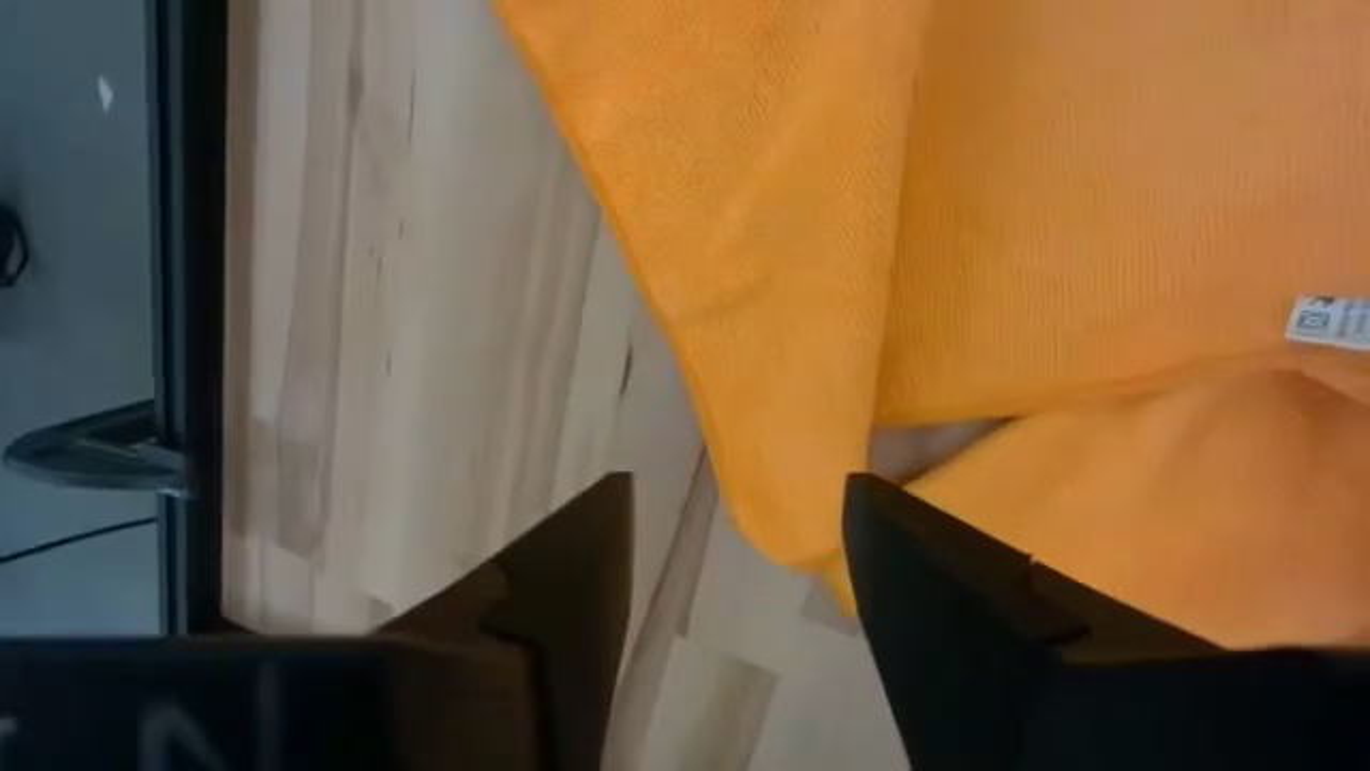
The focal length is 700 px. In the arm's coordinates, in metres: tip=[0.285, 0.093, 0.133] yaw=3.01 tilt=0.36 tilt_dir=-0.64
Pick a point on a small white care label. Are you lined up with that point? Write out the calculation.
Small white care label: at (1330, 320)
Spot straight below the gripper: (845, 386)
Offset right in the image ≈ 0.127 m
Offset up in the image ≈ 0.024 m
Image right, in the arm's axes = (cos(yaw), sin(yaw)) = (cos(3.01), sin(3.01)) = (-0.991, 0.131)
Image up, in the arm's axes = (-sin(yaw), cos(yaw)) = (-0.131, -0.991)
Move = offset right × image right + offset up × image up = 0.127 × (-0.991, 0.131) + 0.024 × (-0.131, -0.991) = (-0.129, -0.007) m
Target = tip + move = (0.285, 0.093) + (-0.129, -0.007) = (0.156, 0.086) m
Distance to move = √((-0.129)² + (-0.007)²) = 0.129 m
Lined up (within 0.02 m)? 0.129 ≥ 0.02, so no
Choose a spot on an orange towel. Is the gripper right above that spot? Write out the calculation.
Orange towel: at (977, 206)
Spot straight below the gripper: (845, 386)
Offset right in the image ≈ 0.038 m
Offset up in the image ≈ 0.057 m
Image right, in the arm's axes = (cos(yaw), sin(yaw)) = (cos(3.01), sin(3.01)) = (-0.991, 0.131)
Image up, in the arm's axes = (-sin(yaw), cos(yaw)) = (-0.131, -0.991)
Move = offset right × image right + offset up × image up = 0.038 × (-0.991, 0.131) + 0.057 × (-0.131, -0.991) = (-0.045, -0.052) m
Target = tip + move = (0.285, 0.093) + (-0.045, -0.052) = (0.240, 0.041) m
Distance to move = √((-0.045)² + (-0.052)²) = 0.069 m
Lined up (within 0.02 m)? 0.069 ≥ 0.02, so no
